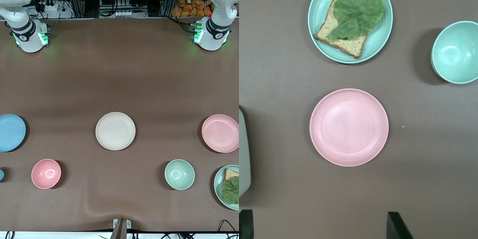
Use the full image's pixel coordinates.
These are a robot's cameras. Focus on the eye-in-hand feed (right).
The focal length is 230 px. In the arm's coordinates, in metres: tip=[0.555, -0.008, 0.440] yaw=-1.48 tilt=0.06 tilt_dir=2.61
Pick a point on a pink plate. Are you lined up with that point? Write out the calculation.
Pink plate: pixel (348, 127)
Going straight down, the gripper lands at: (336, 139)
Offset right in the image ≈ 0.033 m
Offset up in the image ≈ 0.029 m
Image right, in the arm's axes = (cos(yaw), sin(yaw)) = (cos(-1.48), sin(-1.48)) = (0.091, -0.996)
Image up, in the arm's axes = (-sin(yaw), cos(yaw)) = (0.996, 0.091)
Move = offset right × image right + offset up × image up = 0.033 × (0.091, -0.996) + 0.029 × (0.996, 0.091) = (0.032, -0.030) m
New position = tip + move = (0.555, -0.008) + (0.032, -0.030) = (0.587, -0.038) m
Distance to move = √(0.032² + (-0.030)²) = 0.044 m
Lined up (within 0.02 m)? 0.044 ≥ 0.02, so no
